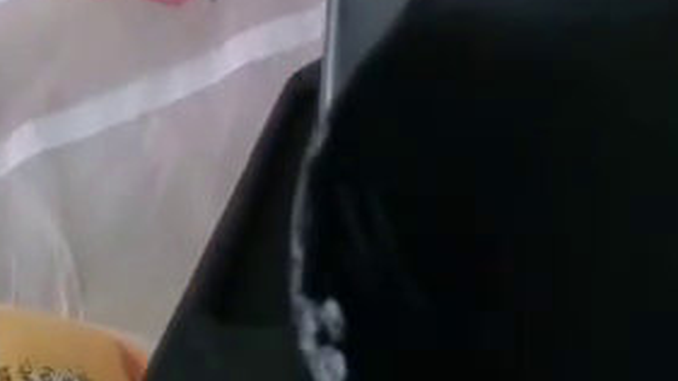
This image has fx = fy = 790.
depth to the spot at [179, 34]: 18.0 centimeters
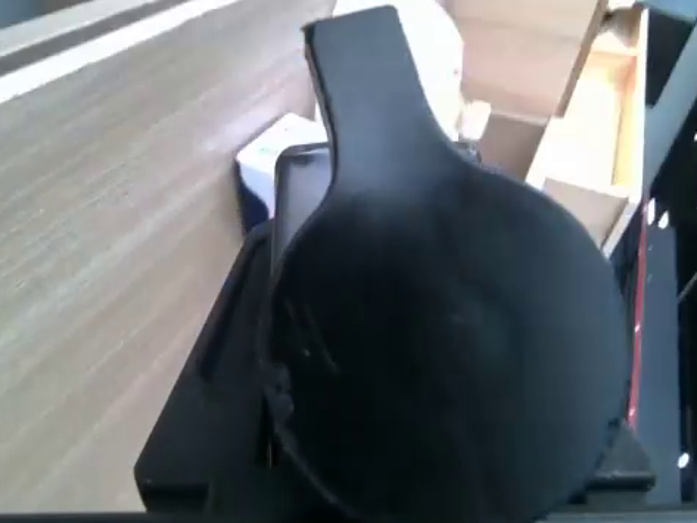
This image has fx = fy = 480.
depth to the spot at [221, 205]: 44.0 centimeters
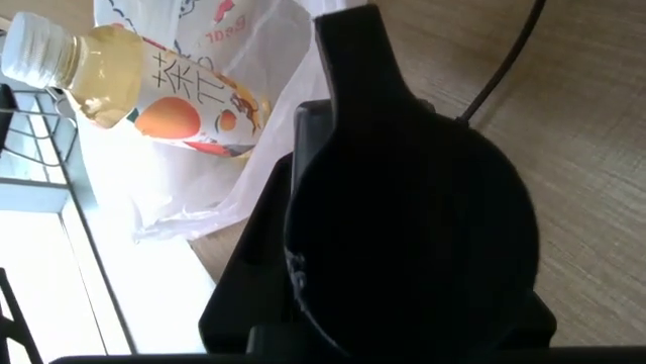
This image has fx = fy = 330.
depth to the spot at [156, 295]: 159.5 centimeters
